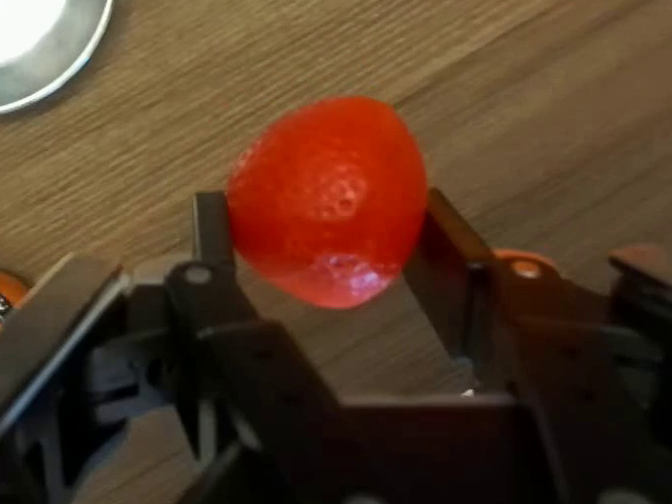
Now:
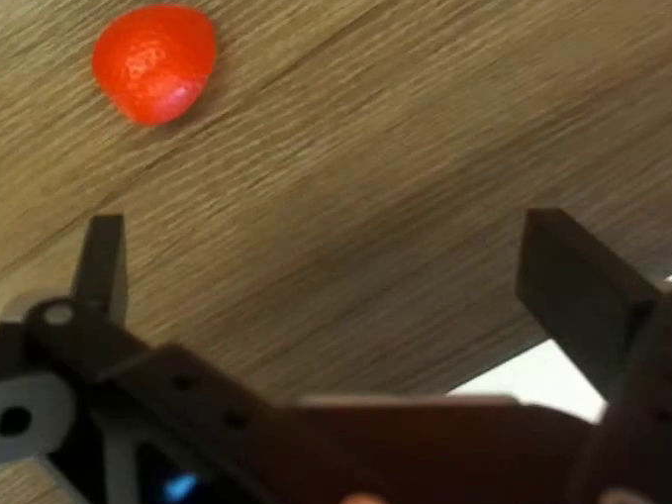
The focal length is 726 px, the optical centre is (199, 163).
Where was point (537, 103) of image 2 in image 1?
[536, 167]
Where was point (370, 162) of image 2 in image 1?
hidden
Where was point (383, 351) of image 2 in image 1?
[411, 361]
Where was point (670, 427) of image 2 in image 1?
on the gripper
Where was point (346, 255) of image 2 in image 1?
hidden
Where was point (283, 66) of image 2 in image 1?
hidden
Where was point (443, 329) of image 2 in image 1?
hidden
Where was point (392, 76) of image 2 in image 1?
[431, 142]
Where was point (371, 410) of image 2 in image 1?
on the gripper
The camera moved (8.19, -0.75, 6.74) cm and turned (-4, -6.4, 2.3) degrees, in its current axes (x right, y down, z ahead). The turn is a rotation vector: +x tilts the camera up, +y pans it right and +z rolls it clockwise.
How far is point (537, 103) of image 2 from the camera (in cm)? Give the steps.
Same point in image 1: (536, 167)
Lens distortion: small
Corrected for the turn = (536, 167) rotated by (4, 6.4, -2.3) degrees = (640, 99)
Disparity in x = 640 − 537 = 103 px
Pixels from centre = 640 − 199 = 441 px
Depth = (focal length × move right − pixels from centre × move ahead) / disparity = (726 × 8.19 − 441 × 6.74) / 103 = (5945.94 − 2972.34) / 103 = 2973.6 / 103 = 28.9 cm
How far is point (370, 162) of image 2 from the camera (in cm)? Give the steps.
Same point in image 1: hidden, so can't triangulate
Depth ≈ 29.6 cm
